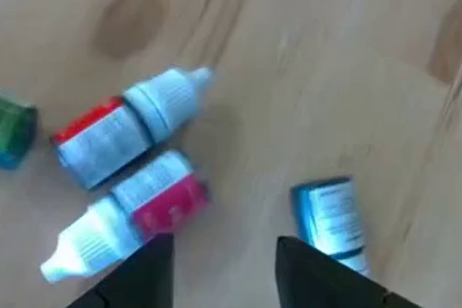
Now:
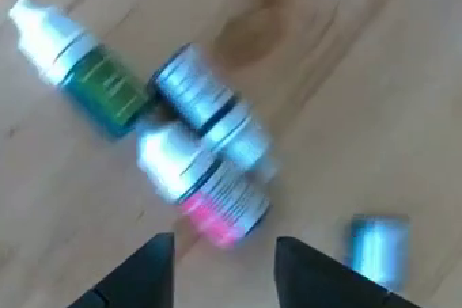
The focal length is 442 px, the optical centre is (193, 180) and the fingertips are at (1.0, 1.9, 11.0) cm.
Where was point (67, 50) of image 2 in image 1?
out of view
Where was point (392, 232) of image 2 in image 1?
[339, 186]
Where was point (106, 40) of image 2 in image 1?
out of view
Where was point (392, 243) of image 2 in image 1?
[341, 198]
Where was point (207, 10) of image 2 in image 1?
[75, 9]
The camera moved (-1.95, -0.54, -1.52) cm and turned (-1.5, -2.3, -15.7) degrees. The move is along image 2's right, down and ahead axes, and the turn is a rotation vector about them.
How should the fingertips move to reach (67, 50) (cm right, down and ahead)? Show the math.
Same point in image 1: out of view, so can't triangulate
Depth by eye ≈ 12.6 cm
Right of the camera = (x − centre x) × depth / focal length = (67 − 193) × 12.6 / 442 = -3.6 cm
Down from the camera = (y − centre y) × depth / focal length = (50 − 180) × 12.6 / 442 = -3.7 cm
From the fingertips = (right, down, depth) − fingertips = (-3.6, -3.7, 12.6) − (1.0, 1.9, 11.0) = (-4.6, -5.6, 1.6) cm
Between the fingers? no
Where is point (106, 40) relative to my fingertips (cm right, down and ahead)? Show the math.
Same point in image 1: out of view, so can't triangulate
Depth by eye ≈ 14.2 cm
Right of the camera = (x − centre x) × depth / focal length = (106 − 193) × 14.2 / 442 = -2.8 cm
Down from the camera = (y − centre y) × depth / focal length = (40 − 180) × 14.2 / 442 = -4.5 cm
From the fingertips = (right, down, depth) − fingertips = (-2.8, -4.5, 14.2) − (1.0, 1.9, 11.0) = (-3.8, -6.4, 3.2) cm
Between the fingers? no
